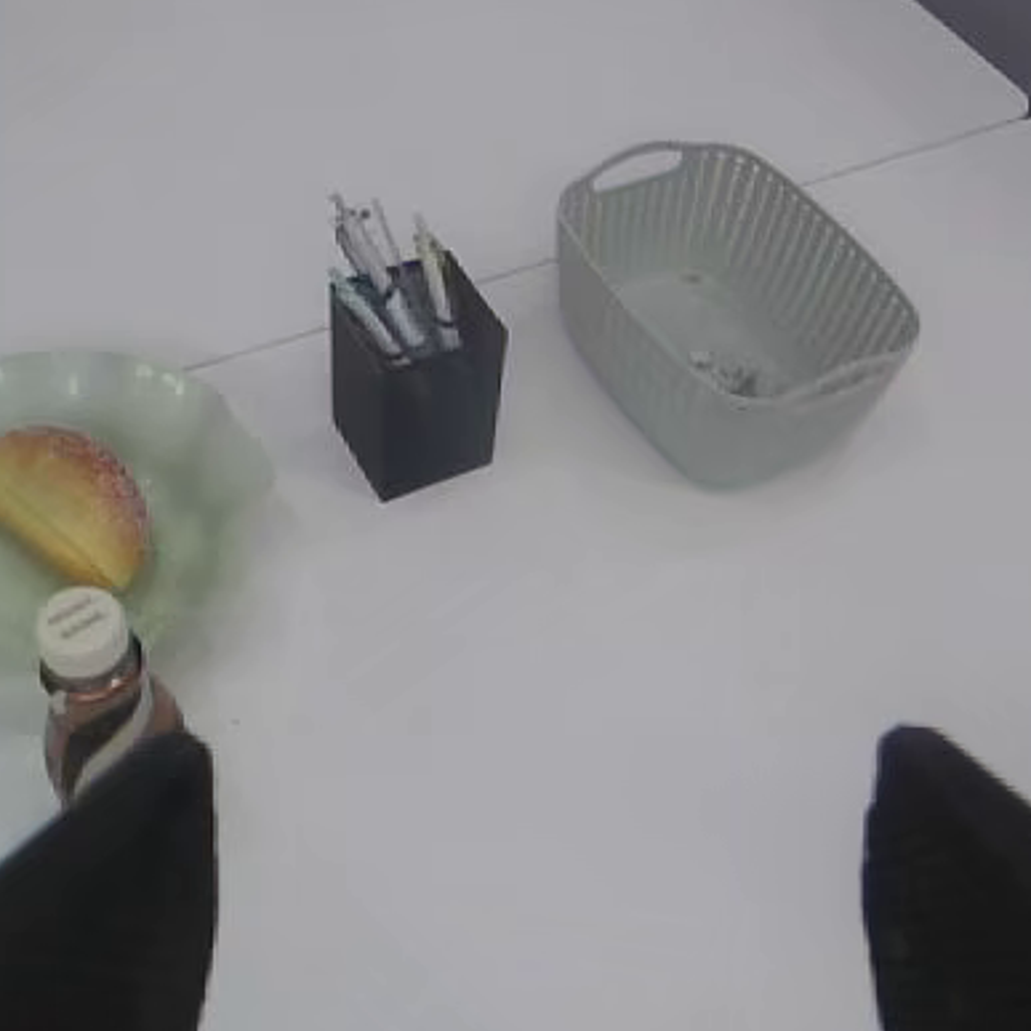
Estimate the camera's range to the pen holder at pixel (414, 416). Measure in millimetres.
About 692mm.
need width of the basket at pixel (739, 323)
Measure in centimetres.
About 17.4cm.
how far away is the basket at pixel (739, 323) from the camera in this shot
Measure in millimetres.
About 855mm.
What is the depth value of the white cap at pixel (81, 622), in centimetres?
About 48.1cm.
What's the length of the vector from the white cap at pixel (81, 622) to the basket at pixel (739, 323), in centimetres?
About 50.6cm.
